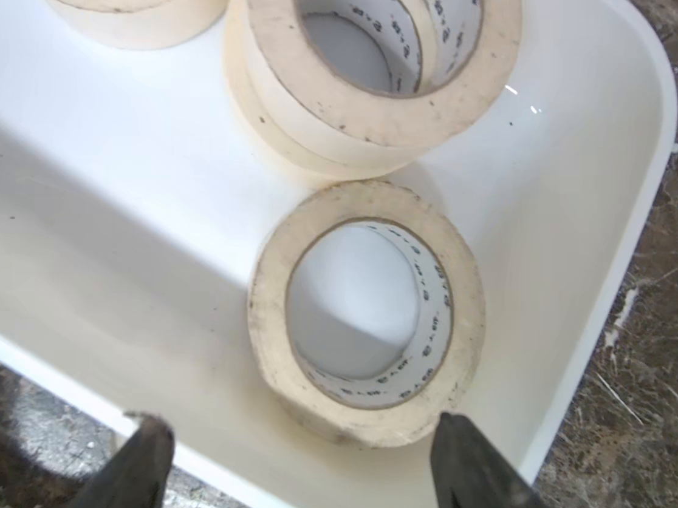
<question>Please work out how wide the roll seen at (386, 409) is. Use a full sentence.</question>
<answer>The real-world width of the roll seen at (386, 409) is close to 11.4 cm.</answer>
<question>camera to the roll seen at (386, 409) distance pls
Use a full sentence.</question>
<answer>The roll seen at (386, 409) is at a depth of 18.7 cm.</answer>
